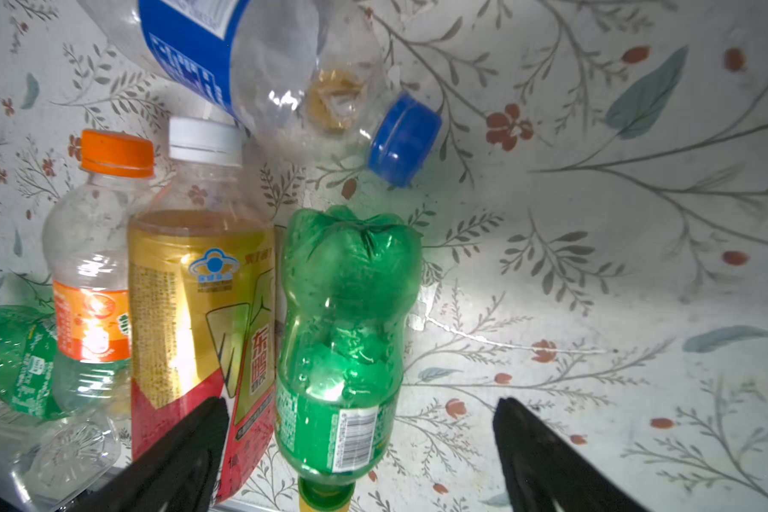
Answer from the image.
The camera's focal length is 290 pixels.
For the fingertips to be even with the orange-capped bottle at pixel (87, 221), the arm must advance 7.5 cm.
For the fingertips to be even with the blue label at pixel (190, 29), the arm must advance 5.8 cm.
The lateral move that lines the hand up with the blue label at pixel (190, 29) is 6.1 cm to the left.
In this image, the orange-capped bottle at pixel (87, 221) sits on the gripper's left.
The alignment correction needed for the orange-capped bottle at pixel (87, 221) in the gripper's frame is 14.3 cm to the left and 3.5 cm up.
